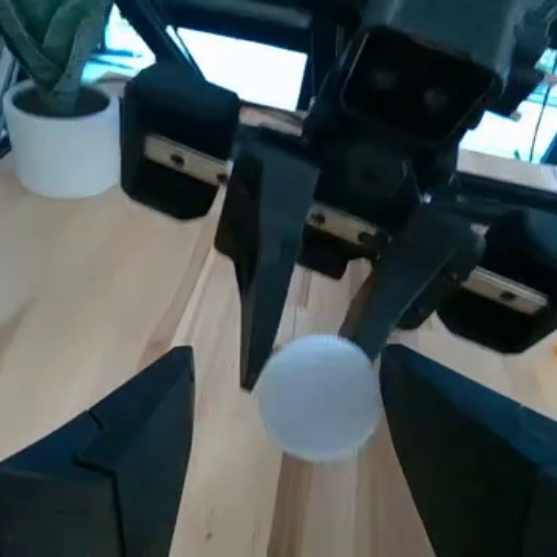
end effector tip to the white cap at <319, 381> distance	0.3 inches.
